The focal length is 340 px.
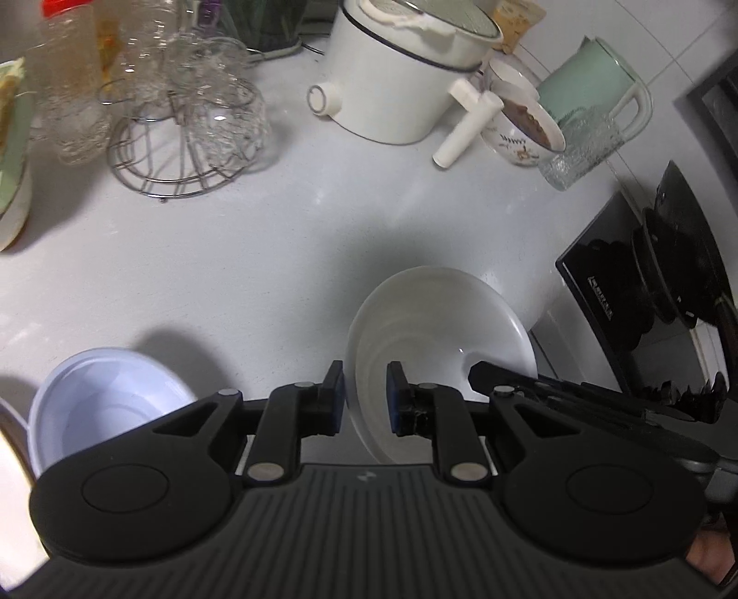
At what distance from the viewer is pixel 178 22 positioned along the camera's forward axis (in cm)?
19.5

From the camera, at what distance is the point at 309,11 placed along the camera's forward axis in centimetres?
38.8

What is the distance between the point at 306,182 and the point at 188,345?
0.189 meters

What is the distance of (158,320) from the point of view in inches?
9.11

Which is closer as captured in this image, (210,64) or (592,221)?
(210,64)

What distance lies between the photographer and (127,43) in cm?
18.9

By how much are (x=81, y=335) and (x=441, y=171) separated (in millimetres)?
414

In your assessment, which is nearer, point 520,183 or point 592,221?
point 520,183

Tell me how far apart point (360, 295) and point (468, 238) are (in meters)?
0.153

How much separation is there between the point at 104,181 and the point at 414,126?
336 mm

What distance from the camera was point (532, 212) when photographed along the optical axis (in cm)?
44.6

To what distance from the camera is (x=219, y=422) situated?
0.252ft

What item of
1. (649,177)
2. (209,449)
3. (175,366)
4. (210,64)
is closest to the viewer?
(209,449)

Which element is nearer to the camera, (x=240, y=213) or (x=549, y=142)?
(x=240, y=213)

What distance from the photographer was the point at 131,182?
25.7cm

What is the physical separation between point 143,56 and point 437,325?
1.087 ft

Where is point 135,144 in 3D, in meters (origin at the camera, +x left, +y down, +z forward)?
(0.235, -0.146, 0.268)

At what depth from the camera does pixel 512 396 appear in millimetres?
98

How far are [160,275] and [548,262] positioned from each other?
1.460 ft

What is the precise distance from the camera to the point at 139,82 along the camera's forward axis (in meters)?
0.223

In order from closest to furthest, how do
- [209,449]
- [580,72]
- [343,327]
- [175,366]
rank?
1. [209,449]
2. [175,366]
3. [343,327]
4. [580,72]

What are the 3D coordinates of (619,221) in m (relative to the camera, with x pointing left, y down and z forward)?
(-0.510, -0.139, 0.559)

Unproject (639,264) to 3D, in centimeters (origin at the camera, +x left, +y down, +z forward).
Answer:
(-45.4, -4.3, 45.0)
